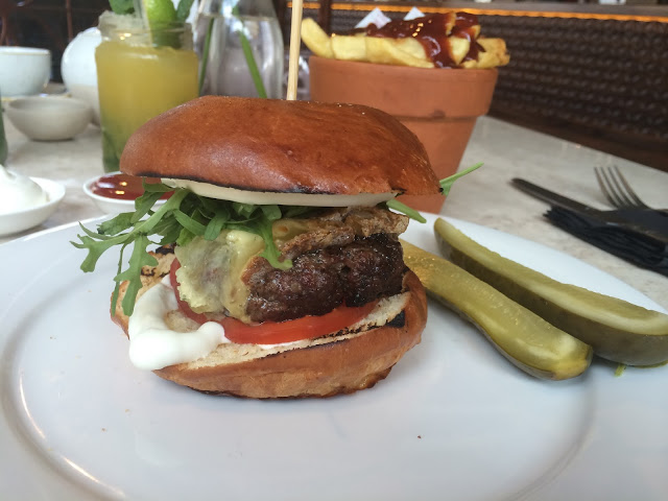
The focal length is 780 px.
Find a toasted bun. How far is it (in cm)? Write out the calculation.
Position in the image: (283, 149)
Edge pixels: (129, 140), (427, 159)
Size in pixels = sqrt((427 - 129)^2 + (159 - 140)^2) = 299 px
Actual size: about 10.1 cm
Depth = focal length * actual size / size in pixels = 780 * 10.1 / 299 = 26.3 cm
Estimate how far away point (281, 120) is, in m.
0.266
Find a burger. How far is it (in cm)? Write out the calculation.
Position in the image: (267, 246)
Edge pixels: (82, 268), (439, 190)
Size in pixels = sqrt((439 - 82)^2 + (268 - 190)^2) = 365 px
Actual size: about 13.1 cm
Depth = focal length * actual size / size in pixels = 780 * 13.1 / 365 = 28.0 cm
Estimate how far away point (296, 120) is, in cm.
26.7
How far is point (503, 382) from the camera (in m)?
0.306
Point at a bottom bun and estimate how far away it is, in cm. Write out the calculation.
Position in the image: (310, 358)
Edge pixels: (157, 374), (420, 336)
Size in pixels = sqrt((420 - 157)^2 + (374 - 336)^2) = 266 px
Actual size: about 9.5 cm
Depth = focal length * actual size / size in pixels = 780 * 9.5 / 266 = 27.9 cm
